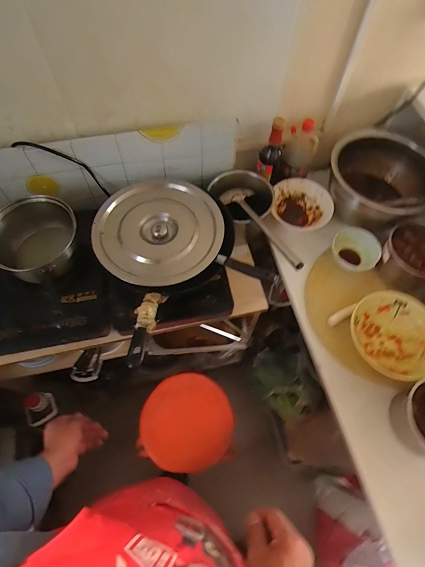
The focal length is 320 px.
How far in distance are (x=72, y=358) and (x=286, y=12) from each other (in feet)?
3.071

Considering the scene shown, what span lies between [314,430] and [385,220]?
24.16 inches

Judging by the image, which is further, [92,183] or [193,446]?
[193,446]

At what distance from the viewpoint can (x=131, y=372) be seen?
3.731 feet

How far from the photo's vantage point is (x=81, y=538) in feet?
0.845

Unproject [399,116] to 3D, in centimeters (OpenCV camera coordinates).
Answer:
(49.8, -44.5, 85.1)

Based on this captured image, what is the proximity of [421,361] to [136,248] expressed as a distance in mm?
656

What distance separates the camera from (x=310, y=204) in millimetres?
881

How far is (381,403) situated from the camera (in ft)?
2.311

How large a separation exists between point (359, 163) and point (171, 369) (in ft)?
2.926

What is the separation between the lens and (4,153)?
0.639m

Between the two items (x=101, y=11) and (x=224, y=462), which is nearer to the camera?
(x=101, y=11)

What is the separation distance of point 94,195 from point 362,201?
2.208ft

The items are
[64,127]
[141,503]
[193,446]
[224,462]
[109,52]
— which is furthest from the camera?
[224,462]

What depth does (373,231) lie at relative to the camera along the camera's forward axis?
32.31 inches

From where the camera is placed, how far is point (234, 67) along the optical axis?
2.156 ft

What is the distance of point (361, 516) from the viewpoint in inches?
40.23

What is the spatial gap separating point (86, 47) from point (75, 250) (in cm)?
37.4

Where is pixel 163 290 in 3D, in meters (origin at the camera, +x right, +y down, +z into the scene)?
(-0.101, 0.013, 0.661)

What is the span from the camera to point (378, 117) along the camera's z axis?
0.885 meters

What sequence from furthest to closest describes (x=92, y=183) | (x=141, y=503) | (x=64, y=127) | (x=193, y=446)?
1. (x=193, y=446)
2. (x=92, y=183)
3. (x=64, y=127)
4. (x=141, y=503)

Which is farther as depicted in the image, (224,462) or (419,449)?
(224,462)

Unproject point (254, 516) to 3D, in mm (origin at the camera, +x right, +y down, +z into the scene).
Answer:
(58, 316, 434)
